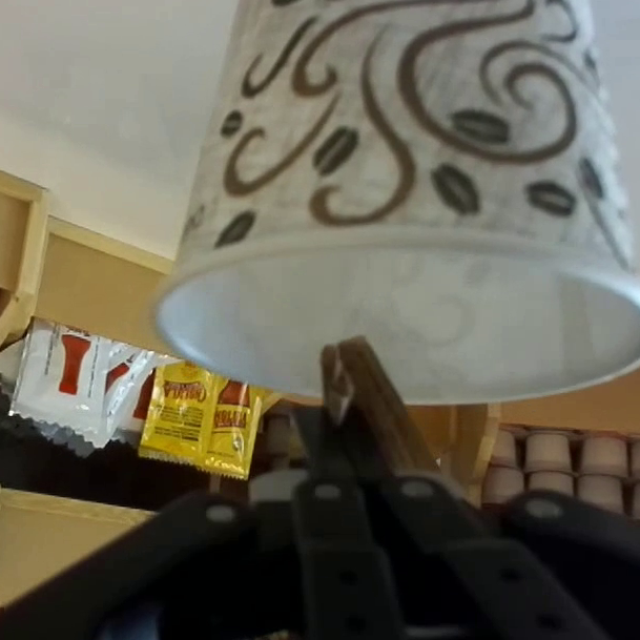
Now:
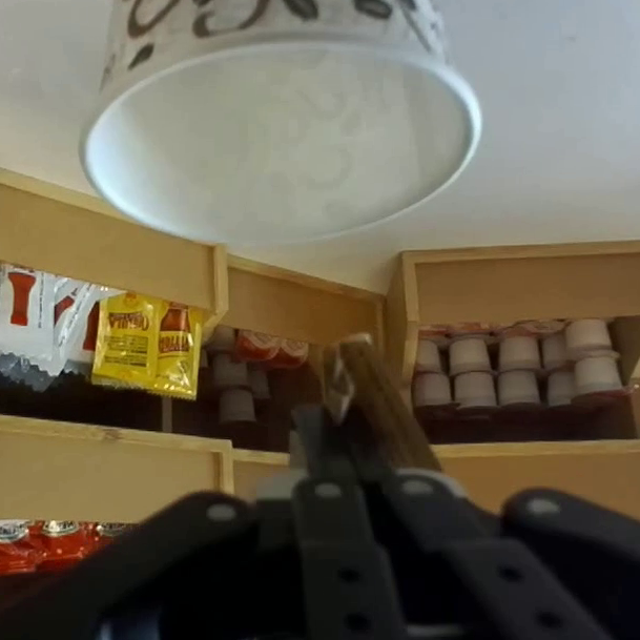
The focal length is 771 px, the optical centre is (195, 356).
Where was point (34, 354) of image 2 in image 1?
[80, 426]
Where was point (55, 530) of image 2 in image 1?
hidden
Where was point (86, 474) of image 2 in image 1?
hidden
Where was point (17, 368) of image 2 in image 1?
[61, 433]
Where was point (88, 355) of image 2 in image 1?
[138, 424]
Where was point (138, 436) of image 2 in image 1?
hidden
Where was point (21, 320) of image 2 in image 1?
[70, 387]
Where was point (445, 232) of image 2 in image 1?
hidden
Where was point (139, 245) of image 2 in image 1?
hidden
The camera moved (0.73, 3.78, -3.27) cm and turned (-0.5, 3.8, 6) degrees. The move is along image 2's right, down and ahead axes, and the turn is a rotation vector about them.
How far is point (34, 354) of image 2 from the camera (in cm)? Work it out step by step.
Same point in image 1: (80, 426)
Lens distortion: small
With the camera's turn undone = (80, 426) rotated by (0.5, -3.8, -6) degrees = (35, 434)
Shift in y = 434 - 354 = 80 px
Pixels from centre = 434 - 356 = 78 px
Depth = (focal length · move down - pixels from centre · move ahead) / shift = (771 · 3.78 - 78 · (-3.27)) / 80 = (2914.38 - (-255.06)) / 80 = 3169.44 / 80 = 39.6 cm
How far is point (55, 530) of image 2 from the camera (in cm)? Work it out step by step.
Same point in image 1: hidden, so can't triangulate
Depth by eye ≈ 39.1 cm
